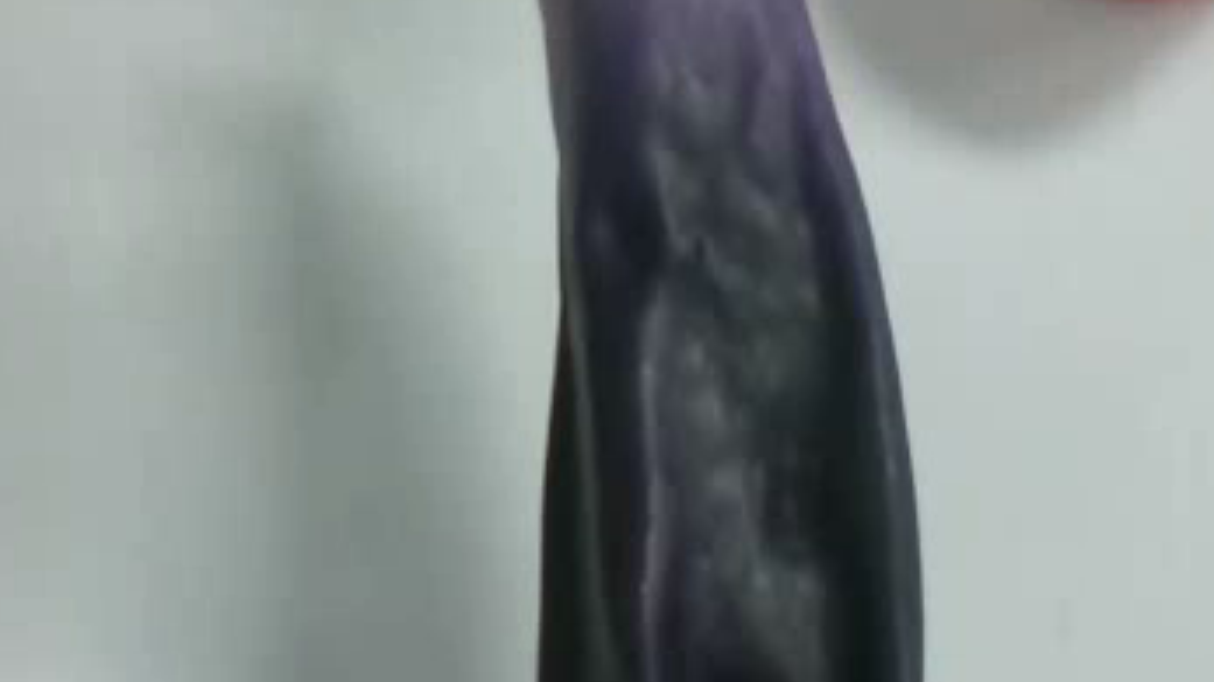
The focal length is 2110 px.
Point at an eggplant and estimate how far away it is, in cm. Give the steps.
Pixel: (729, 620)
Opposite edges: (558, 373), (894, 352)
Size in pixels = √((894 − 558)² + (373 − 352)²) = 337 px
Actual size ≈ 2.7 cm
Depth = focal length × actual size ÷ size in pixels = 2110 × 2.7 ÷ 337 = 16.9 cm
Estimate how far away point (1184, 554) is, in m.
0.303
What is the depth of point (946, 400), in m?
0.300
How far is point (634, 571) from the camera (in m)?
0.163
